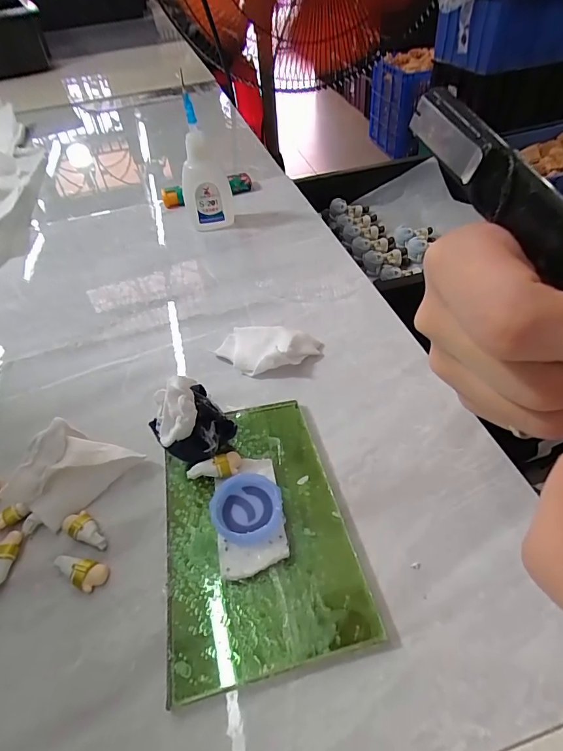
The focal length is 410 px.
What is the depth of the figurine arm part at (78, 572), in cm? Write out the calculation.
Opposite edges: (54, 561), (107, 579)
True span ≈ 2.1 cm
Span in the image = √((107 - 54)² + (579 - 561)²) = 56 px
Distance from the camera = focal length · true span / span in the image = 410 · 2.1 / 56 = 15.4 cm
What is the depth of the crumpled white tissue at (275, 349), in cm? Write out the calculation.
Opposite edges: (214, 352), (323, 349)
True span ≈ 5.8 cm
Span in the image = √((323 - 214)² + (352 - 349)²) = 109 px
Distance from the camera = focal length · true span / span in the image = 410 · 5.8 / 109 = 21.8 cm
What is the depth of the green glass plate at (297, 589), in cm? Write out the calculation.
Opposite edges: (229, 413), (309, 661)
True span ≈ 10.1 cm
Span in the image = √((309 - 229)² + (661 - 413)²) = 261 px
Distance from the camera = focal length · true span / span in the image = 410 · 10.1 / 261 = 15.9 cm
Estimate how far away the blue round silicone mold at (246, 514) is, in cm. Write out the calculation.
Opposite edges: (209, 509), (283, 509)
True span ≈ 2.8 cm
Span in the image = 283 - 209 = 74 px
Distance from the camera = focal length · true span / span in the image = 410 · 2.8 / 74 = 15.5 cm
